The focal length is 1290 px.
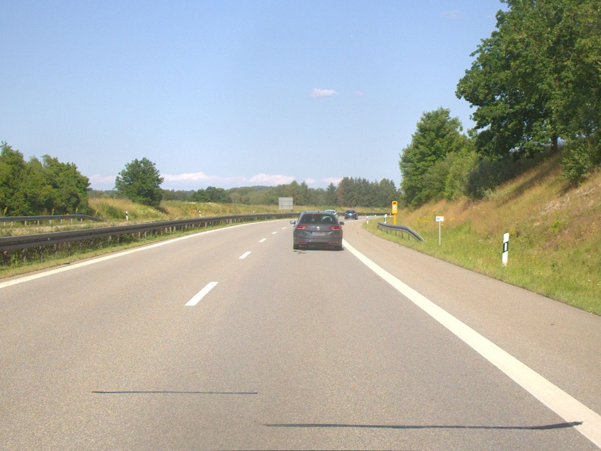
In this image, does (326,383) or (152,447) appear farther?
(326,383)

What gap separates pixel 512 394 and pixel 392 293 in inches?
473

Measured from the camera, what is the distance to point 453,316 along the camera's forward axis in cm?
1791

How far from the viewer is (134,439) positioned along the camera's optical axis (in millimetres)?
8221

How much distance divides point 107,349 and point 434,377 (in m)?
3.55

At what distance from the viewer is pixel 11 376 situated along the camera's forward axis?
36.4 feet

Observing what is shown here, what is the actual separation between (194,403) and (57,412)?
1073 millimetres

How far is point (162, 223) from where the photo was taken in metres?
53.9

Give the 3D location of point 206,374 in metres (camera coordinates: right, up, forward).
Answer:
(-0.83, -1.31, 11.42)

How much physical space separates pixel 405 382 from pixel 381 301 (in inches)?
381

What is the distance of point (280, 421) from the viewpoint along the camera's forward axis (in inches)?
354

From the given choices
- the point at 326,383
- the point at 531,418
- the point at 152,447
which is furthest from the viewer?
the point at 326,383

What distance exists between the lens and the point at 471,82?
7769cm

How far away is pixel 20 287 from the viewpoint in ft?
70.3

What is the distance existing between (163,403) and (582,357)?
17.4 feet

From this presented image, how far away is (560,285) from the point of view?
919 inches

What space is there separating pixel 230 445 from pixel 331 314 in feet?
32.2

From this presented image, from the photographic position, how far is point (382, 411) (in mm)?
9578

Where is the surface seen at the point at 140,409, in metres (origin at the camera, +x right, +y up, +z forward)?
(-1.18, -1.35, 9.50)

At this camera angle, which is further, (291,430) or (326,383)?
(326,383)

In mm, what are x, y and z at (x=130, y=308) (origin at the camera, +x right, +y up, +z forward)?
(-2360, -1143, 17913)

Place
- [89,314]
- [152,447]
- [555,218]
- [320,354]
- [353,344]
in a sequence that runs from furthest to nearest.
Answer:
[555,218], [89,314], [353,344], [320,354], [152,447]

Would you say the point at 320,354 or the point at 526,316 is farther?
the point at 526,316
